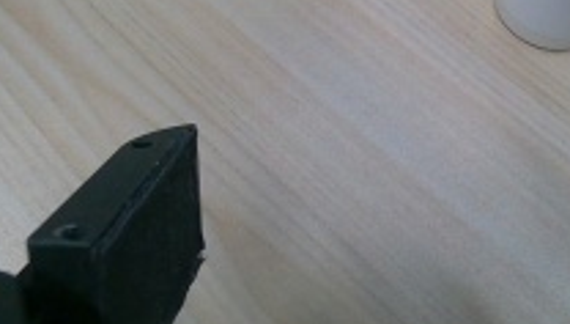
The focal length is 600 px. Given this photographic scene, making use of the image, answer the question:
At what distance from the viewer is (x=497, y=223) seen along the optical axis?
0.138m

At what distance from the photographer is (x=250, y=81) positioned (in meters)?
0.155

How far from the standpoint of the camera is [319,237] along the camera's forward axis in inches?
5.43

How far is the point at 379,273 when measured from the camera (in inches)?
5.29

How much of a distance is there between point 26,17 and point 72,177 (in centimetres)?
5.0

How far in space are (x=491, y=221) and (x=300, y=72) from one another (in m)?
0.061

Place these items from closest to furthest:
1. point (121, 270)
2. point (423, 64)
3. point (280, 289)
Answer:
point (121, 270)
point (280, 289)
point (423, 64)

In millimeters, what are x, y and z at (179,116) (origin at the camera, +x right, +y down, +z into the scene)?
(-26, -11, 151)

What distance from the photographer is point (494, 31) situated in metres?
0.159

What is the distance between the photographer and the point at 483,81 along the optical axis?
0.153 metres

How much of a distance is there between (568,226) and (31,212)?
0.125 metres

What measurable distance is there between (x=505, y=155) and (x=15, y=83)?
125mm

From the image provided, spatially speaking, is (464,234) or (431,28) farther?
(431,28)

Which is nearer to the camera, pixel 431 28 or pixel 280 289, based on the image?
pixel 280 289

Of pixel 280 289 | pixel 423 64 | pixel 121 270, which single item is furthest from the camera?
pixel 423 64

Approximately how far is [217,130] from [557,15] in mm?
90

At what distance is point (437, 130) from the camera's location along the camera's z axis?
0.147m

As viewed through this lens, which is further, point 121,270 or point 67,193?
point 67,193

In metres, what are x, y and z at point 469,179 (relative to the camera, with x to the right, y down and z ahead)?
(0.045, 0.004, 0.142)

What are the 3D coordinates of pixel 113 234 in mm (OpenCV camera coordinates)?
(-19, 8, 69)

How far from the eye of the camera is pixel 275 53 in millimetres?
158

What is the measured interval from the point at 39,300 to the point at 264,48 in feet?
0.338

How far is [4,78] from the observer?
0.516 feet
